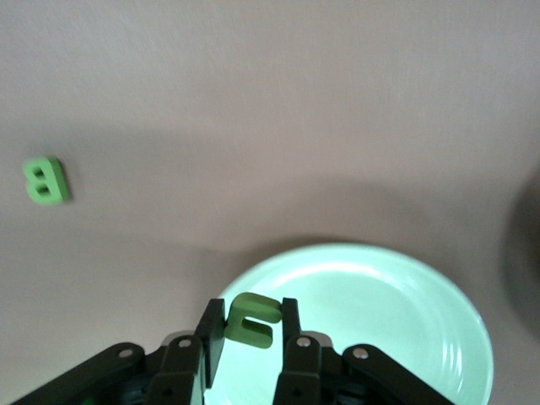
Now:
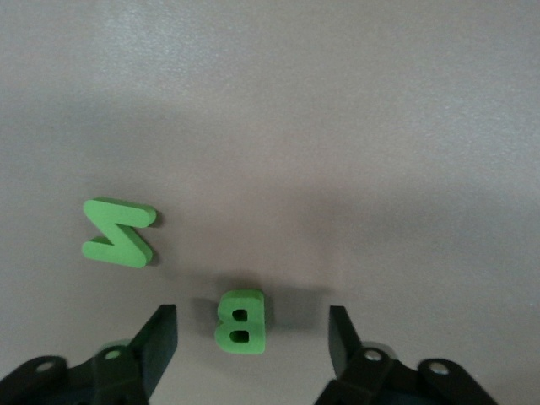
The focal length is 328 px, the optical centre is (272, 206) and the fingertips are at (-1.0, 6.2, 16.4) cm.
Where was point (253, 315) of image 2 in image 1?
[47, 173]
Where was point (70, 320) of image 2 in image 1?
out of view
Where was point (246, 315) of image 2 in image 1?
[43, 174]
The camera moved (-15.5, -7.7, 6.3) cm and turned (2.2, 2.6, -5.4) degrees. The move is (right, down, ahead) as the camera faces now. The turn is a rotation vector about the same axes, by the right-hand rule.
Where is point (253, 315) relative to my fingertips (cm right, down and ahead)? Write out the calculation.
Match in image 1: (47, 173)
Lens distortion: small
Without the rotation = (47, 173) rotated by (-2.2, -2.6, 5.4) degrees = (29, 162)
Parallax in x = 29 − 253 = -224 px
Pixels from centre = 29 − 272 = -243 px
Depth = (focal length × move right − pixels from centre × move ahead) ÷ parallax = (328 × (-15.5) − (-243) × 6.3) ÷ (-224) = (-5084 − (-1530.9)) ÷ (-224) = -3553.1 ÷ (-224) = 15.9 cm
Right of the camera = (x − centre x) × depth ÷ focal length = (253 − 272) × 15.9 ÷ 328 = -0.9 cm
Down from the camera = (y − centre y) × depth ÷ focal length = (315 − 206) × 15.9 ÷ 328 = 5.3 cm
From the fingertips = (right, down, depth) − fingertips = (-0.9, 5.3, 15.9) − (-1.0, 6.2, 16.4) = (0.1, -0.9, -0.5) cm
If I closed now, would that point be between the fingertips? yes
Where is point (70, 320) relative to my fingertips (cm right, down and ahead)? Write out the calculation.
Match in image 1: out of view, so can't triangulate
Depth ≈ 17.3 cm
Right of the camera ≈ -10.8 cm
Down from the camera ≈ 6.1 cm
From the fingertips = (right, down, depth) − fingertips = (-10.8, 6.1, 17.3) − (-1.0, 6.2, 16.4) = (-9.8, -0.1, 0.9) cm
If I closed now, would that point be between the fingertips? no
